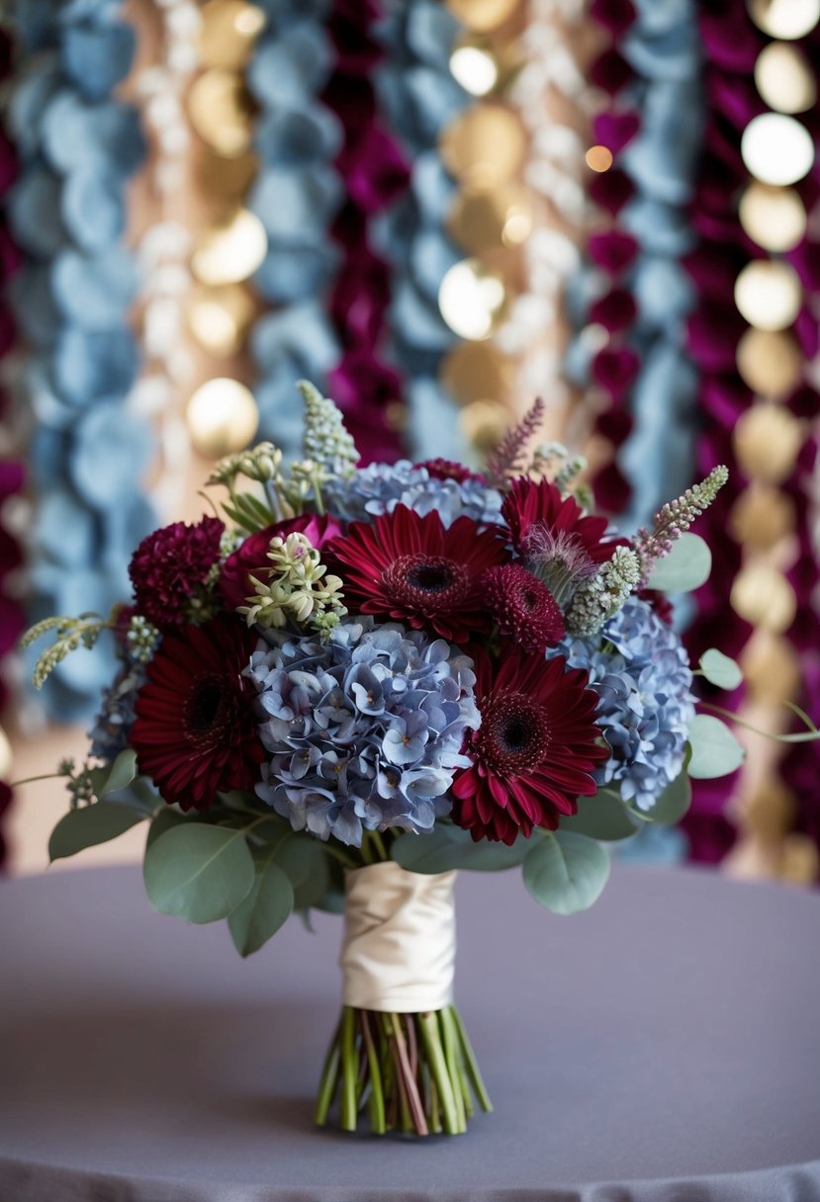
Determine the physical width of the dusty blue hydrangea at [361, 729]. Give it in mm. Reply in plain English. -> The dusty blue hydrangea at [361, 729] is approximately 128mm in width.
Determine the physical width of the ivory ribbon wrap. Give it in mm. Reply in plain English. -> The ivory ribbon wrap is approximately 63mm in width.
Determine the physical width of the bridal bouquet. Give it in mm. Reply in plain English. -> The bridal bouquet is approximately 384mm in width.
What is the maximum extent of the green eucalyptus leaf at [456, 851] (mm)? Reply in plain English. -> The estimate for the length of the green eucalyptus leaf at [456, 851] is 75mm.
